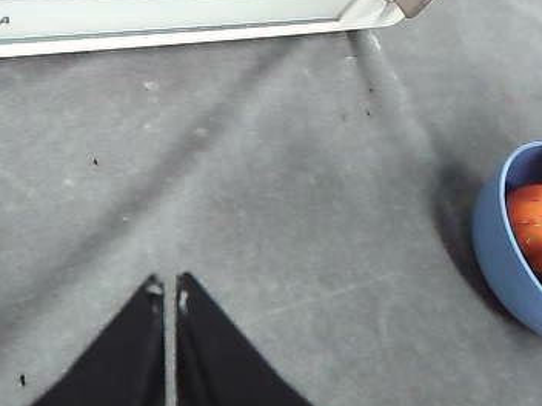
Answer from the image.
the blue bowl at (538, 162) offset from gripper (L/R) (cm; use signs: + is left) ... -24.5
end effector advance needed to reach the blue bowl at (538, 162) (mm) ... 318
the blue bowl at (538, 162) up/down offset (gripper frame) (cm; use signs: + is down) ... 11.4
